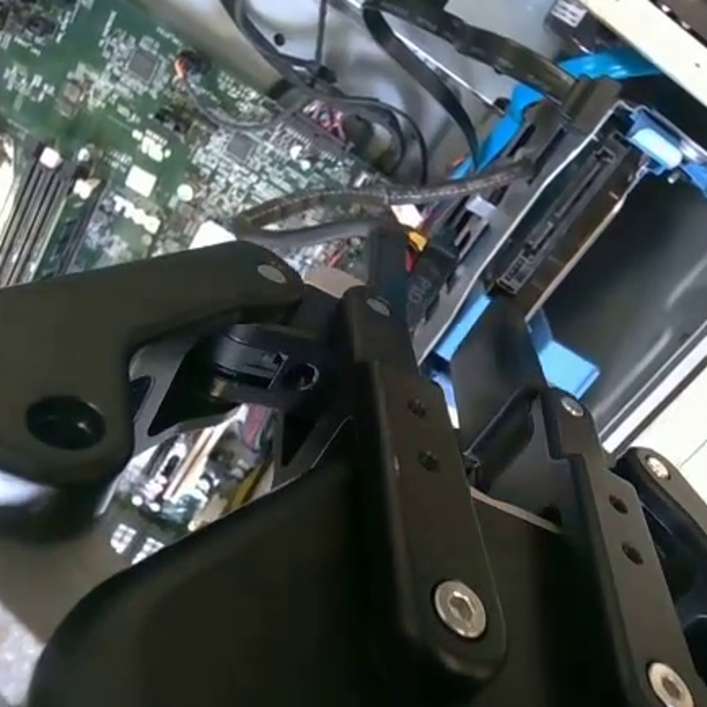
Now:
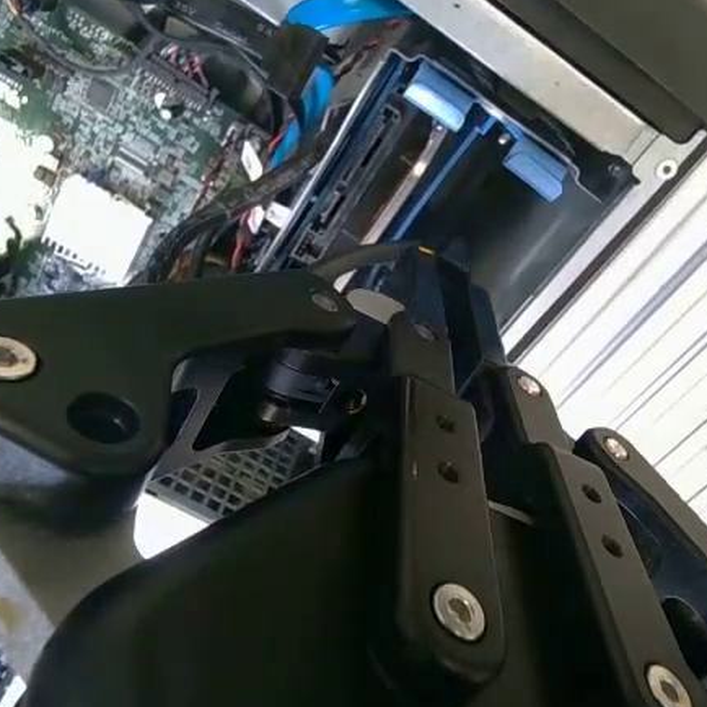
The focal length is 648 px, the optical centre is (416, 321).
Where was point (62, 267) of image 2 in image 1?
hidden
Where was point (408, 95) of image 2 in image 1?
[635, 139]
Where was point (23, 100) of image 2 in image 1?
[166, 153]
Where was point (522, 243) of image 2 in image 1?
[673, 270]
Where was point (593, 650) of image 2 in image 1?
on the gripper
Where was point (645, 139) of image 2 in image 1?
out of view
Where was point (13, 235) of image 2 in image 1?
hidden
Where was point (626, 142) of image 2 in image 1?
out of view
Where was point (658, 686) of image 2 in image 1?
on the gripper
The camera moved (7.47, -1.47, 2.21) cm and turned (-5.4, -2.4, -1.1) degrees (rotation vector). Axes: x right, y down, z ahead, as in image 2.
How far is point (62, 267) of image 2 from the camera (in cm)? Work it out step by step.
Match in image 1: hidden, so can't triangulate
Depth by eye ~ 35.0 cm
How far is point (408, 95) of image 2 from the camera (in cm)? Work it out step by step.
Match in image 1: (635, 139)
Lens distortion: small
Without the rotation = (635, 139) rotated by (5.4, 2.4, 1.1) degrees = (678, 72)
Disparity in x = 678 - 408 = 270 px
Pixels from centre = 678 - 416 = 262 px
Depth = (focal length * move right - pixels from centre * move ahead) / disparity = (648 * 7.47 - 262 * 2.21) / 270 = (4840.56 - 579.02) / 270 = 4261.54 / 270 = 15.8 cm
